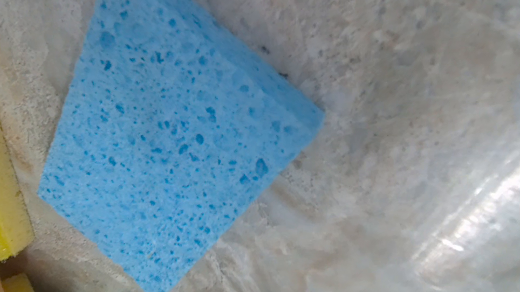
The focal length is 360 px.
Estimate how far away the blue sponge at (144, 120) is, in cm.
12.0
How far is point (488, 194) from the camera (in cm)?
10.4
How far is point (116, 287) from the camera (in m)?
0.208
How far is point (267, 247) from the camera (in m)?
0.149
